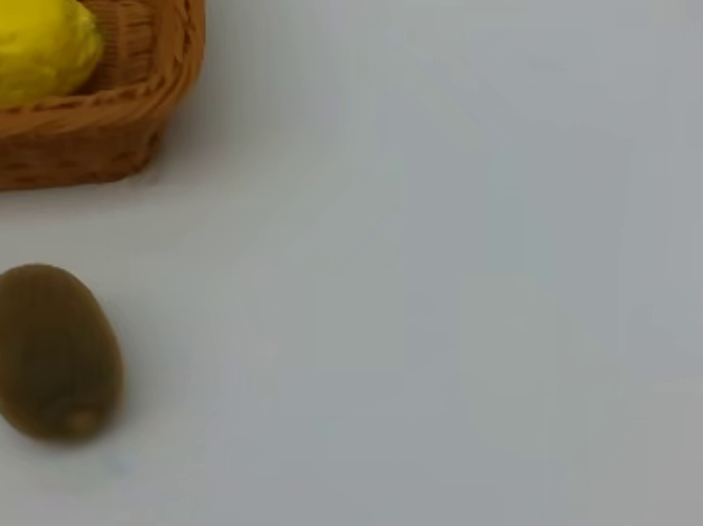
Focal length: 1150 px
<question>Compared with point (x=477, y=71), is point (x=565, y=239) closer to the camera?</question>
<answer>Yes.</answer>
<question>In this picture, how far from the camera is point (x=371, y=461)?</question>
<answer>43 cm.</answer>
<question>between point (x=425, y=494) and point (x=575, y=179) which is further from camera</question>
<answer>Point (x=575, y=179).</answer>
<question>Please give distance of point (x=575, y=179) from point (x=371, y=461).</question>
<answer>18 cm.</answer>
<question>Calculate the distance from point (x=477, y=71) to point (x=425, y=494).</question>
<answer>26 cm.</answer>
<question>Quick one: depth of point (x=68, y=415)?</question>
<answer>42 cm.</answer>
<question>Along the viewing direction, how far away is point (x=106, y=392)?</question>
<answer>43 cm.</answer>
